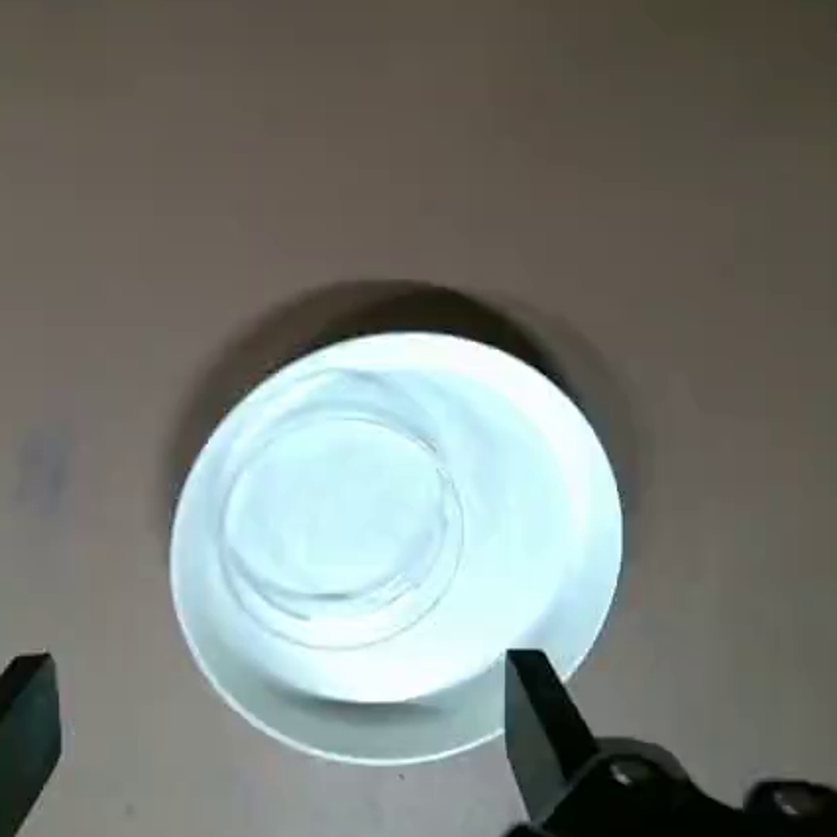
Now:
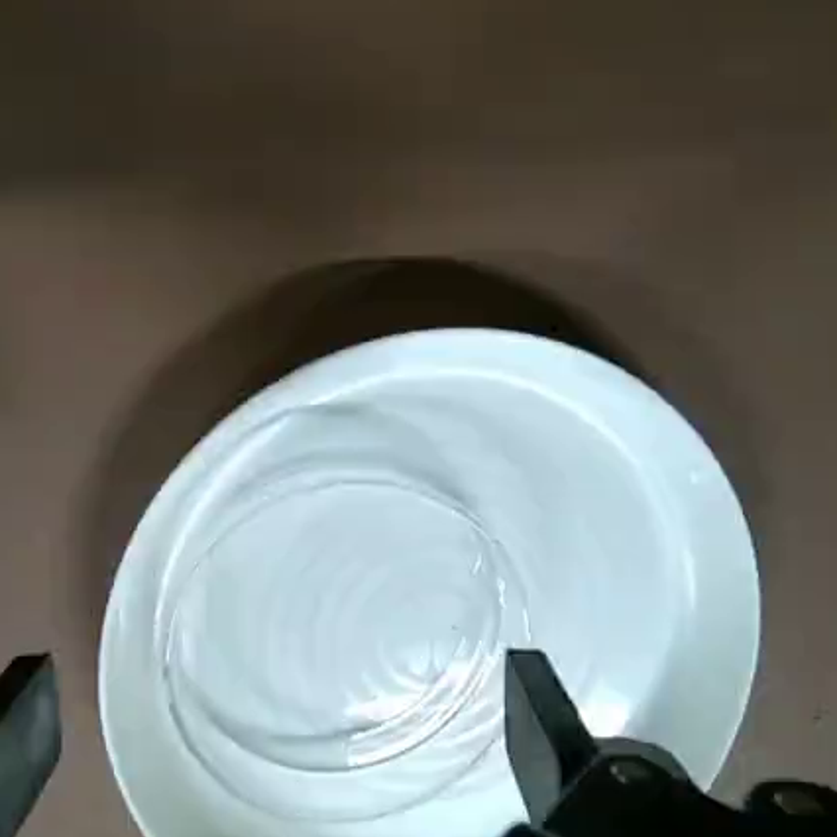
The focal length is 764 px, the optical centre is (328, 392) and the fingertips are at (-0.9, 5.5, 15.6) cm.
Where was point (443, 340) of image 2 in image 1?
[437, 342]
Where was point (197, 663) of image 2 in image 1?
[237, 533]
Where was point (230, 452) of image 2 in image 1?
[288, 390]
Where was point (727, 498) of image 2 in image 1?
[610, 482]
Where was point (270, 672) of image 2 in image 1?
[285, 546]
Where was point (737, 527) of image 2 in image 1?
[613, 502]
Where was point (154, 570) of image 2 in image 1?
[223, 458]
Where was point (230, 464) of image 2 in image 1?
[287, 397]
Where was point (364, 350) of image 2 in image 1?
[384, 339]
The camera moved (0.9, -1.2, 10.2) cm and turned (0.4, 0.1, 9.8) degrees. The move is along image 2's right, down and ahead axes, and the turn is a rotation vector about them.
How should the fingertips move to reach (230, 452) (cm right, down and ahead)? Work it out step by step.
Same point in image 1: (288, 390)
Lens distortion: small
Corrected for the turn = (288, 390) rotated by (-0.4, -0.1, -9.8) degrees = (287, 402)
Parallax in x = 287 − 230 = 57 px
Pixels from centre = 287 − 328 = -41 px
Depth = (focal length × move right − pixels from centre × move ahead) / parallax = (764 × 0.9 − (-41) × 10.2) / 57 = (687.6 − (-418.2)) / 57 = 1105.8 / 57 = 19.4 cm
Right of the camera = (x − centre x) × depth / focal length = (230 − 328) × 19.4 / 764 = -2.5 cm
Down from the camera = (y − centre y) × depth / focal length = (452 − 392) × 19.4 / 764 = 1.5 cm
From the fingertips = (right, down, depth) − fingertips = (-2.5, 1.5, 19.4) − (-0.9, 5.5, 15.6) = (-1.6, -4.0, 3.8) cm
Is that point where the fingertips would close? no
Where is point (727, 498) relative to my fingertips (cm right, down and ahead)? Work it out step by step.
Same point in image 1: (610, 482)
Lens distortion: small
Corrected for the turn = (610, 482) rotated by (-0.4, -0.1, -9.8) degrees = (620, 438)
Parallax in x = 620 − 727 = -107 px
Pixels from centre = 620 − 328 = 292 px
Depth = (focal length × move right − pixels from centre × move ahead) / parallax = (764 × 0.9 − 292 × 10.2) / (-107) = (687.6 − 2978.4) / (-107) = -2290.8 / (-107) = 21.4 cm
Right of the camera = (x − centre x) × depth / focal length = (727 − 328) × 21.4 / 764 = 11.2 cm
Down from the camera = (y − centre y) × depth / focal length = (498 − 392) × 21.4 / 764 = 3.0 cm
From the fingertips = (right, down, depth) − fingertips = (11.2, 3.0, 21.4) − (-0.9, 5.5, 15.6) = (12.1, -2.5, 5.8) cm
Is that point where the fingertips would close? no
